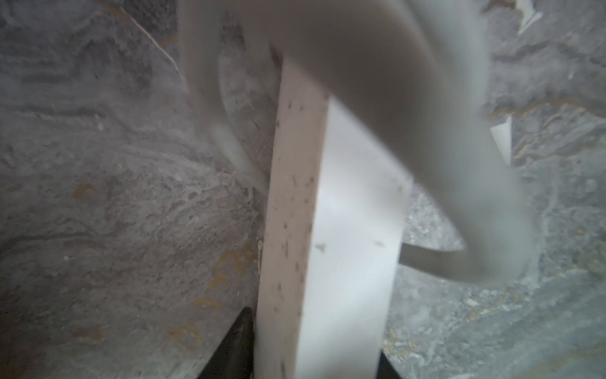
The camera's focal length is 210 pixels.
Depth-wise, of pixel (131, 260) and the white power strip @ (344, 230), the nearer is the white power strip @ (344, 230).
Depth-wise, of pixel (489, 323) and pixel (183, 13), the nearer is pixel (183, 13).
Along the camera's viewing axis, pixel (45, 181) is 87 mm out.
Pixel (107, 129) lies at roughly 86 mm from the camera.
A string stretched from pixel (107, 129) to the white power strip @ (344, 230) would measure 100 mm.
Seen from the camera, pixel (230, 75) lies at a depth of 86 mm.
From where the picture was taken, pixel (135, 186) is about 89 mm away.
